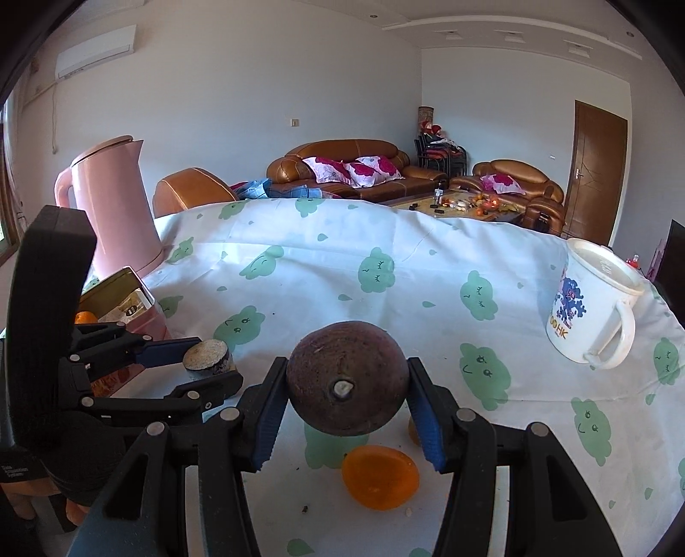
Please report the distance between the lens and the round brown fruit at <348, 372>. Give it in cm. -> Close to 8.8 centimetres.
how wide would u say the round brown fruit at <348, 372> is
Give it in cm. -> About 4.7 centimetres.
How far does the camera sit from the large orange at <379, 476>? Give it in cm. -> Maybe 10.3 centimetres.
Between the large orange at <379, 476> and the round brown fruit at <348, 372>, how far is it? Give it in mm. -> Around 63 millimetres, point to point.
